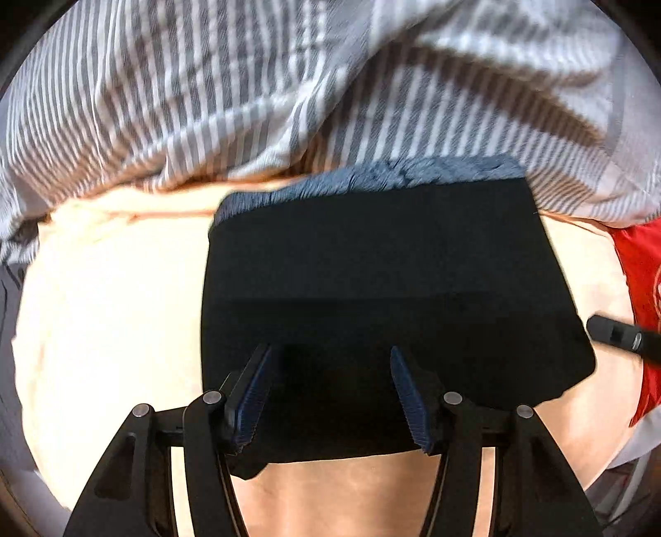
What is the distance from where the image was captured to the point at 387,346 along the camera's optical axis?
14.5cm

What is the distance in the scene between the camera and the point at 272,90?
17.9cm

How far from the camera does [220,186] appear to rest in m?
0.245

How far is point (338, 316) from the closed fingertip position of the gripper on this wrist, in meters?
0.027

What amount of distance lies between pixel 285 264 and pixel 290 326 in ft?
0.137

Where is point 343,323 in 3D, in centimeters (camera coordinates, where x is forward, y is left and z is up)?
(15.2, -0.6, -2.5)

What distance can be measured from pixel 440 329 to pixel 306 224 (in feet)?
0.375

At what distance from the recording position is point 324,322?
0.153 metres

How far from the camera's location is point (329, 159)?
0.237 m

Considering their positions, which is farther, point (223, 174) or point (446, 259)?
point (223, 174)

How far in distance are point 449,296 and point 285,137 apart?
7.38 inches

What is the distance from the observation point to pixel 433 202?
17.4 cm

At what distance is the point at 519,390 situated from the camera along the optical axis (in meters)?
0.123

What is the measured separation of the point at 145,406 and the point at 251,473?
0.135 meters

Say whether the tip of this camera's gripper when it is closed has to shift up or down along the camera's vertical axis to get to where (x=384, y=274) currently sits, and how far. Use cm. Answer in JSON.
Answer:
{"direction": "up", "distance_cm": 3.9}

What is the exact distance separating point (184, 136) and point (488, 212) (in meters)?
0.266

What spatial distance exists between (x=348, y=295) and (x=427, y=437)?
0.104m

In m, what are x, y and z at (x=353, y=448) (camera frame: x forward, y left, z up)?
(0.131, -0.013, -0.102)

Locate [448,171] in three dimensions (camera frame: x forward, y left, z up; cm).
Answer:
(18.0, -9.5, 9.0)

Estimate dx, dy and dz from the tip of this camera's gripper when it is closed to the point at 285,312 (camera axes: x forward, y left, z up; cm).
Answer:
(2.8, 2.9, 1.6)

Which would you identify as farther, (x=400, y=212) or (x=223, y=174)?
(x=223, y=174)

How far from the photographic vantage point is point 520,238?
0.512 feet

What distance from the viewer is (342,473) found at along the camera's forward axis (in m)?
0.176

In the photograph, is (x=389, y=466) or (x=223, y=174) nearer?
(x=389, y=466)

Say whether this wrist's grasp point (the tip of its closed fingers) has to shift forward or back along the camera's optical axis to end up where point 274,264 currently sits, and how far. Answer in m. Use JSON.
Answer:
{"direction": "forward", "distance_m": 0.040}
